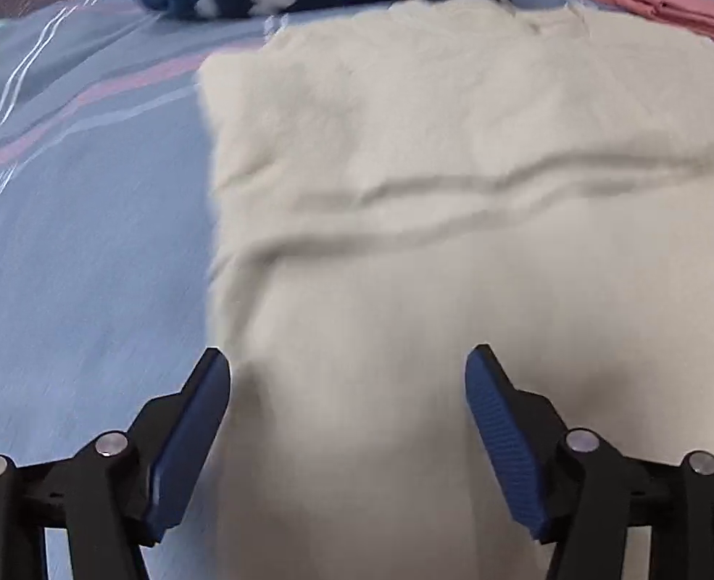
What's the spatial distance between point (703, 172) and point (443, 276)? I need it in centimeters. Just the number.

17.3

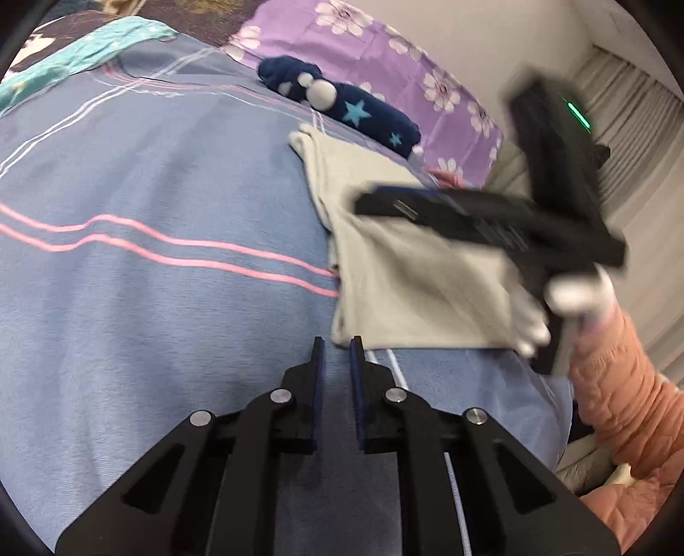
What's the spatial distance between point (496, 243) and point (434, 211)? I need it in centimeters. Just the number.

3.4

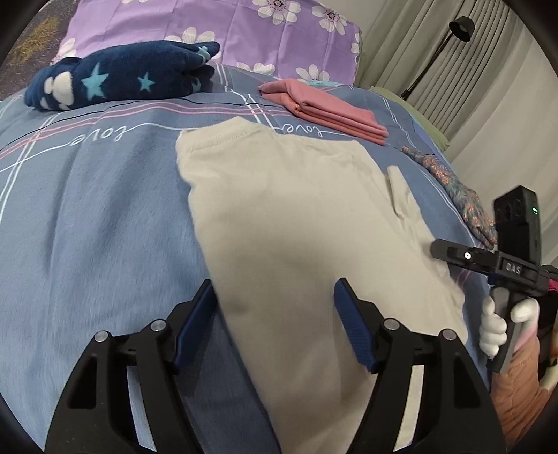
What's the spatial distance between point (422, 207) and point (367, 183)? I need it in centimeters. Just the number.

12.7

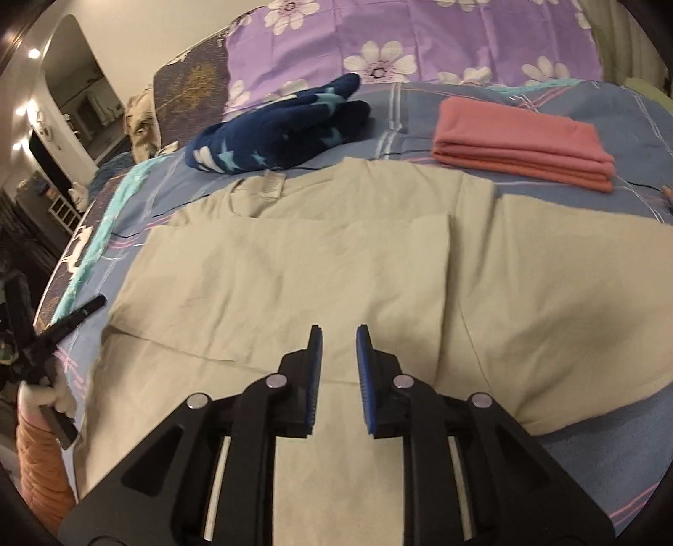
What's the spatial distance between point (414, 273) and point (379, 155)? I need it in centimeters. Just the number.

17.2

